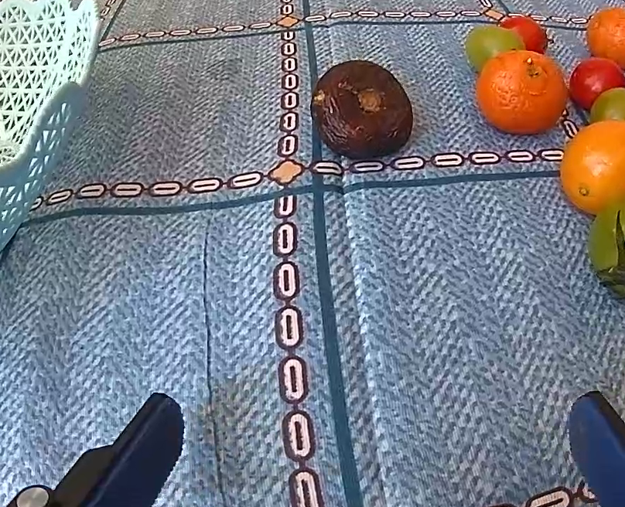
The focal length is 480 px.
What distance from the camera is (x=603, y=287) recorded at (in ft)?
0.45

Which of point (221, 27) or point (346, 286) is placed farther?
point (221, 27)

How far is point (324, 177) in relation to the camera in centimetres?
17.2

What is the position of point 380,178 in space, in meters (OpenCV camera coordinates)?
(0.025, -0.027, 0.172)

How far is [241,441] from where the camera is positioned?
11.9cm

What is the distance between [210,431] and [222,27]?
22.4 cm

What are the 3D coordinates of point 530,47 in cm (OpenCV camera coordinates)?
(10.6, -10.5, 20.5)

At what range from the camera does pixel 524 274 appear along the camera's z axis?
14.3cm

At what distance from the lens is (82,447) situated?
0.12 meters

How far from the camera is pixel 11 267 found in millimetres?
154

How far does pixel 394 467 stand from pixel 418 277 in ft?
0.20

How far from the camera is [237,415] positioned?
0.12 m

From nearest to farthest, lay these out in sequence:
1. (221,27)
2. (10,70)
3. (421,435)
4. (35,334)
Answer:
1. (421,435)
2. (35,334)
3. (10,70)
4. (221,27)

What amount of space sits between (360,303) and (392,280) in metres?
0.01

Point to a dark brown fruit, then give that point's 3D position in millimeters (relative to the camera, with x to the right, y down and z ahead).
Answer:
(363,108), at (18, -53, 169)

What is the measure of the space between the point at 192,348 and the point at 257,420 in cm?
3.0

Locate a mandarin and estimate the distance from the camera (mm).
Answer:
[521,91], 165 mm

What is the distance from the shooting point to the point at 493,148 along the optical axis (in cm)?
18.1

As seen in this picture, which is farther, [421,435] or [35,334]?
[35,334]
